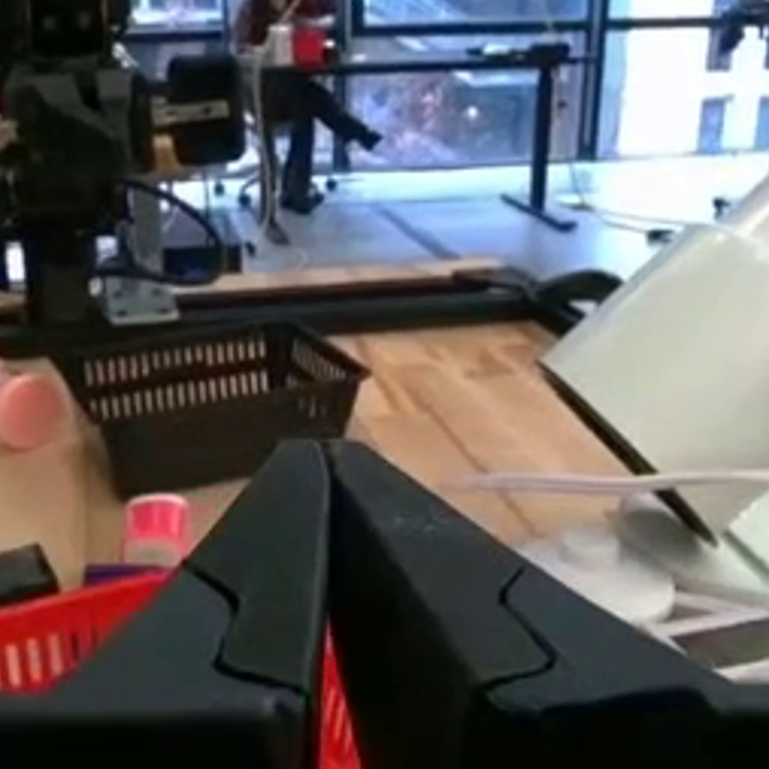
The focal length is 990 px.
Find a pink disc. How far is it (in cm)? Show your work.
Pixel: (25, 413)
Edges: (16, 376), (39, 444)
Size in pixels = sqrt((39 - 16)^2 + (444 - 376)^2) = 72 px
Actual size ≈ 4.3 cm
Depth = focal length * actual size / size in pixels = 990 * 4.3 / 72 = 59.1 cm
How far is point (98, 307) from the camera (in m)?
0.731
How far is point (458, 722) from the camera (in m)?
0.062
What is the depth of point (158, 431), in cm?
50.8
